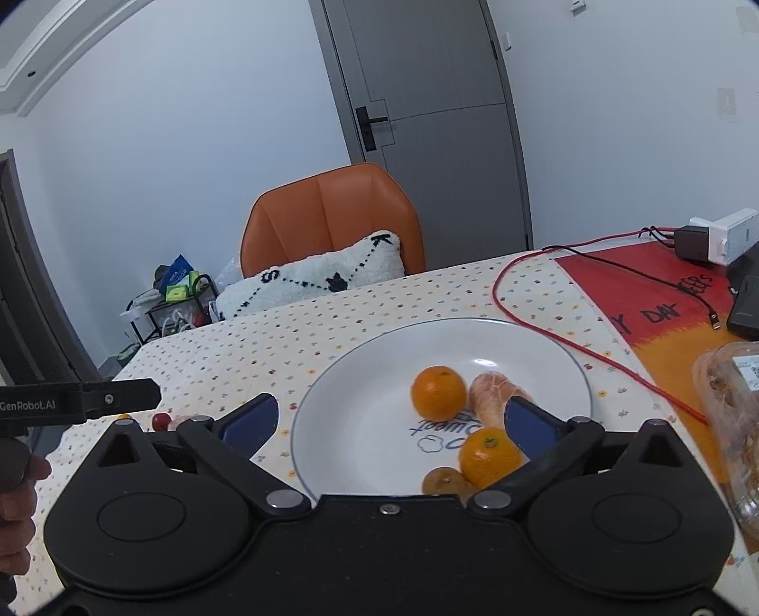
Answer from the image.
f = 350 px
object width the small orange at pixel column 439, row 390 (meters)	0.040
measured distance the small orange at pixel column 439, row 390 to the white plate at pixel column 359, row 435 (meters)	0.072
